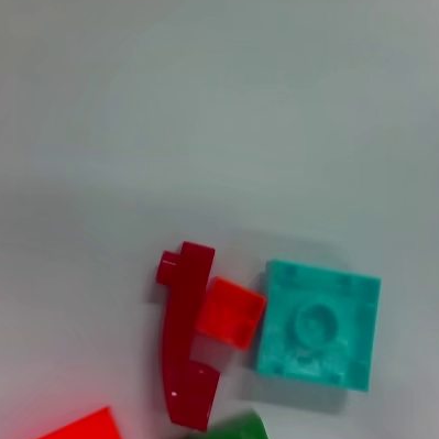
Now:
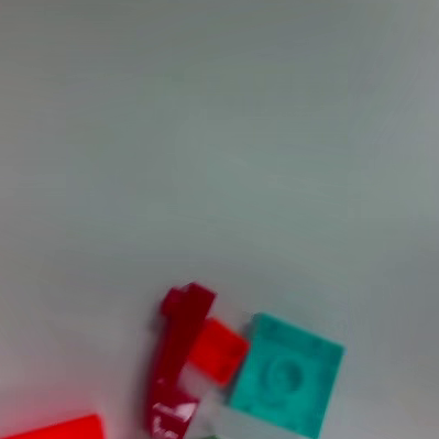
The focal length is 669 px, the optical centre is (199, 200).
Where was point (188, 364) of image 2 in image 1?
[199, 334]
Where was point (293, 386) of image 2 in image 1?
[327, 334]
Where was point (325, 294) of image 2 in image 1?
[347, 220]
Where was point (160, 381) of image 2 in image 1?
[171, 359]
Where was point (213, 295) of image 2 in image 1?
[212, 251]
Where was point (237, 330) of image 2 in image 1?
[248, 285]
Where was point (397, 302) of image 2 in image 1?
[434, 212]
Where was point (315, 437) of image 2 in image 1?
[363, 387]
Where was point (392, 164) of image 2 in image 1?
[401, 51]
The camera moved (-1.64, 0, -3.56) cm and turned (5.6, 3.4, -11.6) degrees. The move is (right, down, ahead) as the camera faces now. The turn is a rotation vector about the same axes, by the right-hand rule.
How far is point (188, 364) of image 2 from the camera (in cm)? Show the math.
Same point in image 1: (199, 334)
Lens distortion: small
With the camera's turn undone = (199, 334) rotated by (-5.6, -3.4, 11.6) degrees = (125, 397)
Parallax in x = 125 - 188 = -63 px
Pixels from centre = 125 - 199 = -74 px
Depth = (focal length * move right - pixels from centre * move ahead) / parallax = (669 * (-1.64) - (-74) * (-3.56)) / (-63) = (-1097.16 - 263.44) / (-63) = -1360.6 / (-63) = 21.6 cm
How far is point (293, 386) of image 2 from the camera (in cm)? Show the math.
Same point in image 1: (327, 334)
Lens distortion: small
With the camera's turn undone = (327, 334) rotated by (-5.6, -3.4, 11.6) degrees = (253, 421)
Parallax in x = 253 - 293 = -40 px
Pixels from centre = 253 - 199 = 54 px
Depth = (focal length * move right - pixels from centre * move ahead) / parallax = (669 * (-1.64) - 54 * (-3.56)) / (-40) = (-1097.16 - (-192.24)) / (-40) = -904.92 / (-40) = 22.6 cm
